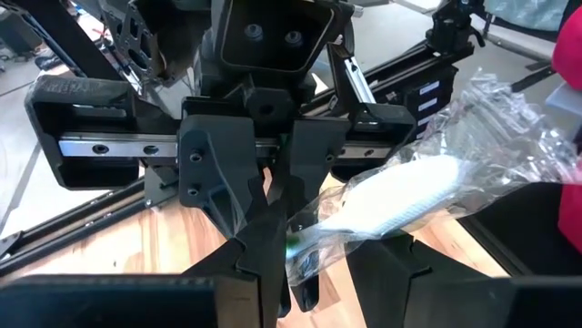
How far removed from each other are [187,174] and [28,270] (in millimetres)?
601

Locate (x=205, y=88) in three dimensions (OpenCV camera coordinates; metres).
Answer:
(-0.043, -0.038, 0.143)

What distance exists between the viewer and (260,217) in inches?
3.48

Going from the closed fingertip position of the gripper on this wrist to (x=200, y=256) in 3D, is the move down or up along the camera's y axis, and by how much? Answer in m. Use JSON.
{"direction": "down", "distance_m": 0.120}

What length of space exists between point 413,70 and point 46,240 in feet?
2.553

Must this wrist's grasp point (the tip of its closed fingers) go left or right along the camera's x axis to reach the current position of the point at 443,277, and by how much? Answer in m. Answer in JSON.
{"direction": "right", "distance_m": 0.019}

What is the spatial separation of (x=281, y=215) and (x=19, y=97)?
5.014 m

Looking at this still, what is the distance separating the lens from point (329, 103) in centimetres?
59.4

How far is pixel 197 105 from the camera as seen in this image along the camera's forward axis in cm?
13.6

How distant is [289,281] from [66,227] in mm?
621

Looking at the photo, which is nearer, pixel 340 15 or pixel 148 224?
pixel 340 15

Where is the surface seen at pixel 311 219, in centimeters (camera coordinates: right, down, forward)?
(0.7, 1.9, 10.7)

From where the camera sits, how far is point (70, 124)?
0.126 meters

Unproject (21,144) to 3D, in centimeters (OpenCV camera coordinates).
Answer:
(-270.1, -22.2, 290.0)

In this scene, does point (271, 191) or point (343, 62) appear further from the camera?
point (343, 62)

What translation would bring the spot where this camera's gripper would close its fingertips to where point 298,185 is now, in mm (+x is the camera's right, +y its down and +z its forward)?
(-7, -10, 26)

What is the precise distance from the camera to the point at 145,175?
575 millimetres

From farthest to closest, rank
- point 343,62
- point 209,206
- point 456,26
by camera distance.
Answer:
point 456,26 > point 343,62 > point 209,206

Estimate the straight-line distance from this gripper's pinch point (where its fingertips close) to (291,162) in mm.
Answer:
37

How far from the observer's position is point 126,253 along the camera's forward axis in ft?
1.623

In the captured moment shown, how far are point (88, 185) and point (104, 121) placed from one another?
0.037 m

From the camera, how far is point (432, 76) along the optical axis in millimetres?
601

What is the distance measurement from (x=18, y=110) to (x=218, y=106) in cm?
467.7

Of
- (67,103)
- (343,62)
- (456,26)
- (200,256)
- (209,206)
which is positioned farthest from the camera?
(456,26)

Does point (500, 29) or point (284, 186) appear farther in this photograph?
point (500, 29)

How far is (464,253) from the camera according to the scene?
14.18 inches

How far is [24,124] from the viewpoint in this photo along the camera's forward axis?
322.2 cm
